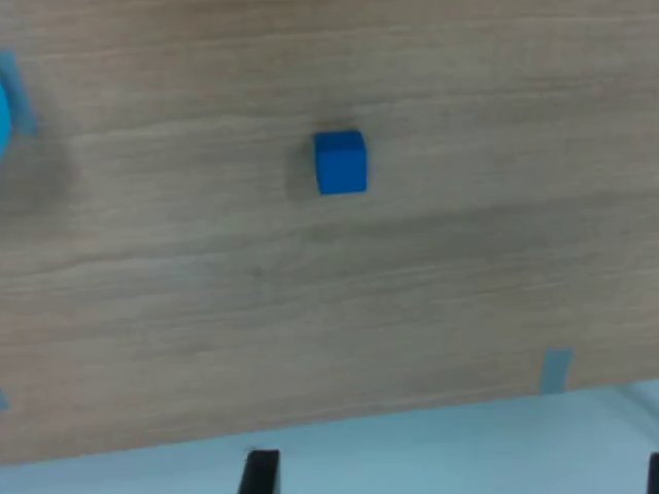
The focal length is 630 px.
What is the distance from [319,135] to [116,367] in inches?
8.24

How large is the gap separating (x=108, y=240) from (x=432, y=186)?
0.626 feet

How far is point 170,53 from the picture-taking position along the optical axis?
1.024ft

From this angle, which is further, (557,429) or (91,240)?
(557,429)

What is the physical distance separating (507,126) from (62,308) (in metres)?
0.284

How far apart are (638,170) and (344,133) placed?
18.2cm

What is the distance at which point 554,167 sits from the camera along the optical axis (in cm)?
37.2

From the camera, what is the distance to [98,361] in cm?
41.3

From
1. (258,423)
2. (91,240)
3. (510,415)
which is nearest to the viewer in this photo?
(91,240)

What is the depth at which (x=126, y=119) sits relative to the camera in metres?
0.328

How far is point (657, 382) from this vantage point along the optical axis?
0.576m

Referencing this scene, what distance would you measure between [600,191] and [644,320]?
12.1 centimetres

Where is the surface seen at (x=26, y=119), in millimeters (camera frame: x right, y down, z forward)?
(-153, -66, 322)

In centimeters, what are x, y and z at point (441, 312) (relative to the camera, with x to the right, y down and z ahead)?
(7.6, 4.3, 42.4)

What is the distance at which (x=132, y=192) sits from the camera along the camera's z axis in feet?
1.150

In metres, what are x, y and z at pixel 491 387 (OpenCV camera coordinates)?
(0.121, 0.103, 0.469)

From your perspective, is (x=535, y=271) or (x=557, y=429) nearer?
(x=535, y=271)

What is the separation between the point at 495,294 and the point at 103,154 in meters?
0.259

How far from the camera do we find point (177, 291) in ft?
1.279

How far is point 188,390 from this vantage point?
43.6cm

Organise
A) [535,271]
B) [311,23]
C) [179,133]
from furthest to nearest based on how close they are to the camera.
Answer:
1. [535,271]
2. [179,133]
3. [311,23]

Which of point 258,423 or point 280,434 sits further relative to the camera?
point 280,434

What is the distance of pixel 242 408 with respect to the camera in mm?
451
